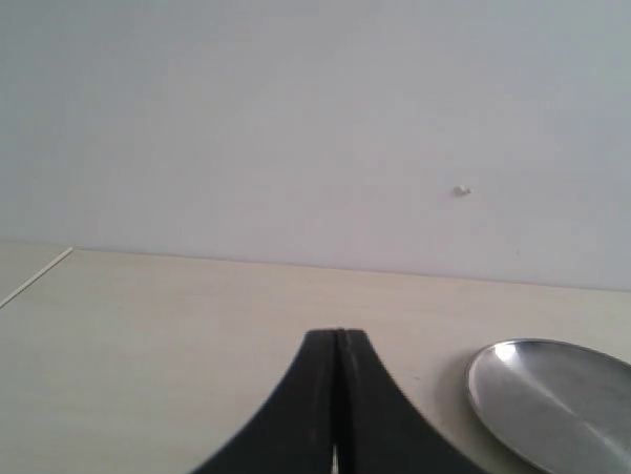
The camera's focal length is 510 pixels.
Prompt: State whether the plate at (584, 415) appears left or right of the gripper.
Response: Easy: right.

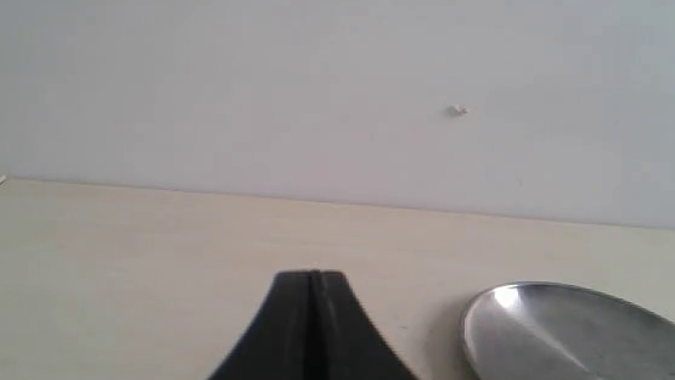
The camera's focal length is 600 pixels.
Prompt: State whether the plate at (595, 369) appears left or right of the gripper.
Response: Easy: right.

